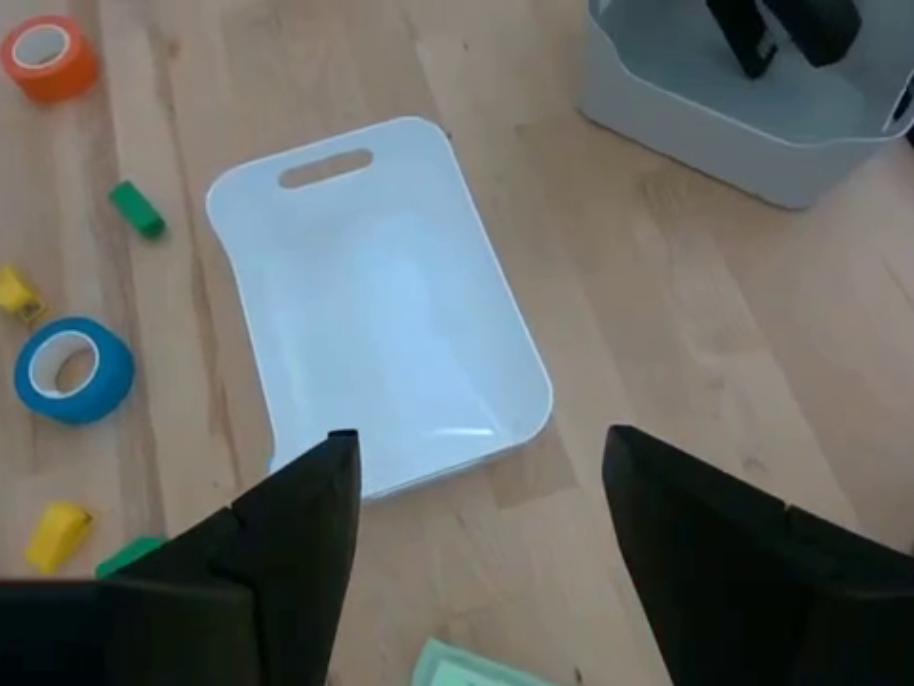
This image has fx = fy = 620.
Operator: To grasp the blue tape roll, what opening width is needed, in millimeters?
Robot: 66
Operator: Along the viewing direction, how far away is the blue tape roll, in millimeters?
Robot: 375
